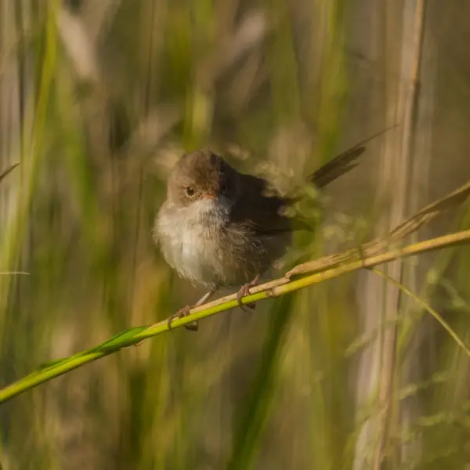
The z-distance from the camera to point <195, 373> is thirty-eight centimetres.
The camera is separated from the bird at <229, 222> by forty-one centimetres.
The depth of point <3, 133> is thirty-nine centimetres.
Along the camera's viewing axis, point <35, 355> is thirty-six centimetres out.
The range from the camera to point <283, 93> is thirty-five centimetres.
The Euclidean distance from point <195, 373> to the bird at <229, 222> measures six centimetres.
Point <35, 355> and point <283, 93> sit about eleven centimetres from each other.
